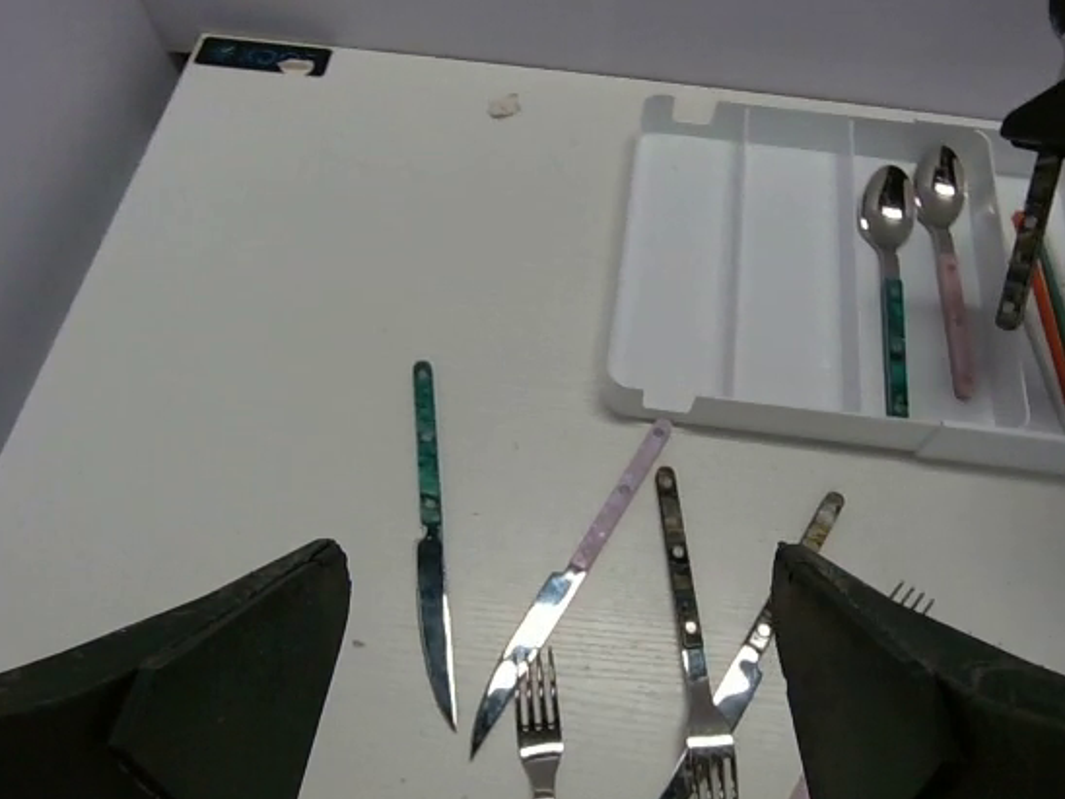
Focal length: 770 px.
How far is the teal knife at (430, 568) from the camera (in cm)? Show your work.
Physical size ~ 22.4 cm
Edge pixels: (416, 362), (441, 713)
Apparent size = sqrt((441 - 416)**2 + (713 - 362)**2) = 352 px
Distance from the camera = focal length * physical size / apparent size = 770 * 22.4 / 352 = 49.0 cm
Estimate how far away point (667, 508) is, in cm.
46.8
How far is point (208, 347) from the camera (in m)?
0.513
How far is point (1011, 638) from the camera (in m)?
0.448
